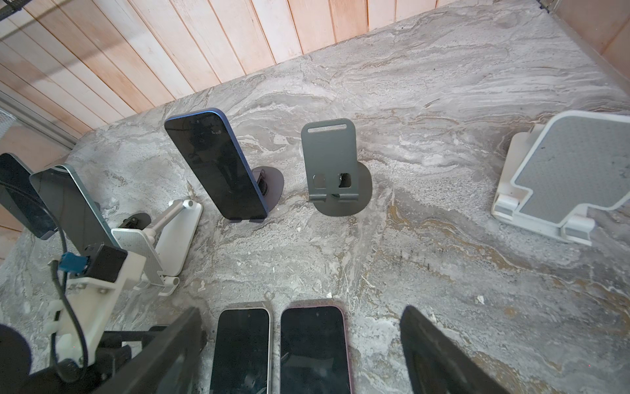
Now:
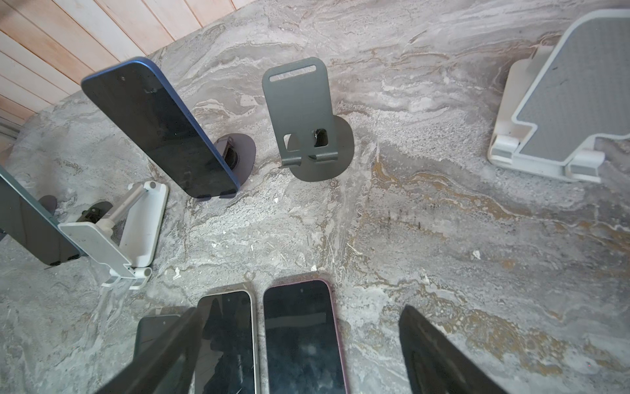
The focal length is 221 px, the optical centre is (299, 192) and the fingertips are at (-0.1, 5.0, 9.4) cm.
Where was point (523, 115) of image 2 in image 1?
[520, 181]
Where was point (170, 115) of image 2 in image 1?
[225, 151]
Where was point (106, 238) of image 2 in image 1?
[150, 246]
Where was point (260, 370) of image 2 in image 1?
[272, 387]
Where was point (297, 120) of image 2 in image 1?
[326, 164]
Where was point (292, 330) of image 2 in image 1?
[306, 352]
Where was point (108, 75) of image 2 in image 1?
[187, 118]
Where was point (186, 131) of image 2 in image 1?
[234, 165]
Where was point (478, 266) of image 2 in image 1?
[482, 310]
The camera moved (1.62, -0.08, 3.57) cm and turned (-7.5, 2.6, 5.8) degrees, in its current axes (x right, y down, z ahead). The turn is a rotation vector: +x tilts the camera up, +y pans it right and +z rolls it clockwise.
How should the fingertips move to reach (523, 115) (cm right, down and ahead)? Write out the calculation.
Match in image 1: (520, 181)
Lens distortion: small
Corrected for the turn = (520, 181) rotated by (7.5, -2.6, -5.8) degrees = (502, 131)
Disparity in x = 502 - 523 = -21 px
Pixels from centre = 502 - 299 = 203 px
Depth = (focal length * move right - pixels from centre * move ahead) / disparity = (221 * 1.62 - 203 * 3.57) / (-21) = (358.02 - 724.71) / (-21) = -366.69 / (-21) = 17.5 cm
Right of the camera ~ 17.9 cm
Down from the camera ~ -5.8 cm
From the fingertips = (right, down, depth) - fingertips = (17.9, -5.8, 17.5) - (-0.1, 5.0, 9.4) = (18.0, -10.8, 8.1) cm
Would the fingertips close on that exact spot? no
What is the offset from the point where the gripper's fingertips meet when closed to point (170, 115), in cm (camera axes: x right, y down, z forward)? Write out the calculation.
Match in image 1: (225, 151)
Lens distortion: small
Corrected for the turn = (225, 151) rotated by (7.5, -2.6, -5.8) degrees = (206, 128)
Disparity in x = 206 - 170 = 36 px
Pixels from centre = 206 - 299 = -93 px
Depth = (focal length * move right - pixels from centre * move ahead) / disparity = (221 * 1.62 - (-93) * 3.57) / 36 = (358.02 - (-332.01)) / 36 = 690.03 / 36 = 19.2 cm
Right of the camera ~ -11.3 cm
Down from the camera ~ -6.3 cm
From the fingertips = (right, down, depth) - fingertips = (-11.3, -6.3, 19.2) - (-0.1, 5.0, 9.4) = (-11.2, -11.3, 9.8) cm
Would the fingertips close on that exact spot? no
